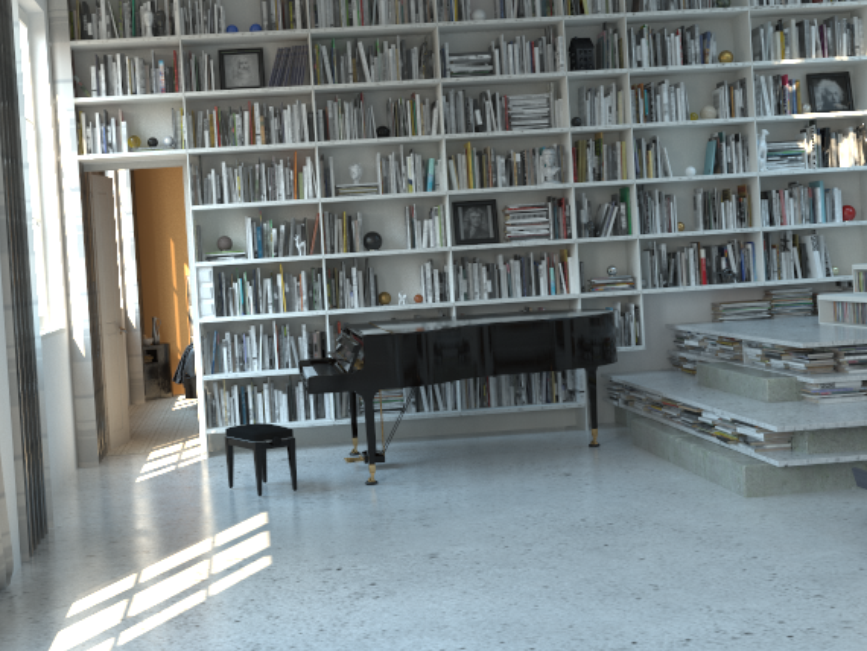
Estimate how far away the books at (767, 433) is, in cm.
661.1
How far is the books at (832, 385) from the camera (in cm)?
702.4
